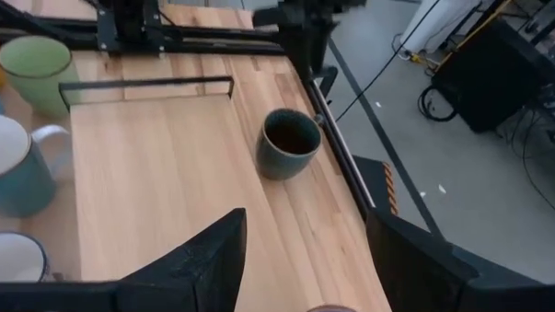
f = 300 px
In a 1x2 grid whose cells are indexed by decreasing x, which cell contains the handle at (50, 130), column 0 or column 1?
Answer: column 1
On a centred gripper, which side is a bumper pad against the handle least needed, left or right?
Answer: right
